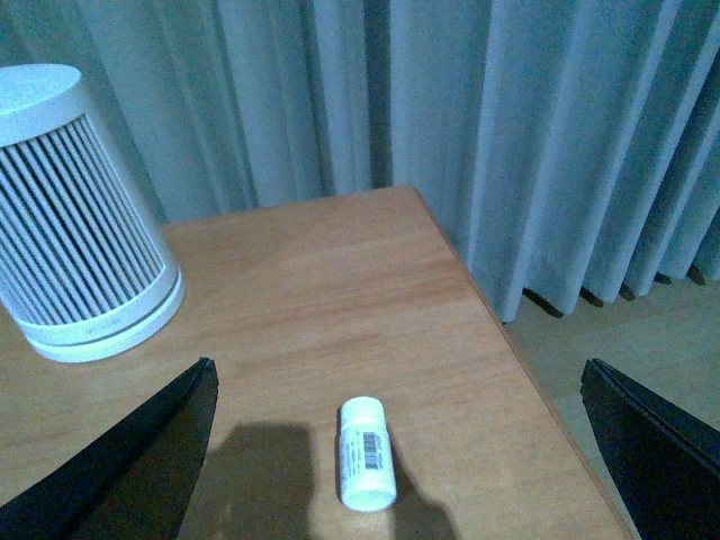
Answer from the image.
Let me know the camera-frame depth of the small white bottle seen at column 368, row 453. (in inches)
roughly 9.3 in
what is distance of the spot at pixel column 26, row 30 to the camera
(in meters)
roughly 0.495 m
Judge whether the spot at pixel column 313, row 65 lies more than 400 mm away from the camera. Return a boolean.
true
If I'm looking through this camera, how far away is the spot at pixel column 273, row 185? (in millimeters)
roughly 651 mm
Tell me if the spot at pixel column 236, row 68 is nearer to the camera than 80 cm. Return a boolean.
true
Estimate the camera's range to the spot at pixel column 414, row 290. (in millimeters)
roughly 375 mm
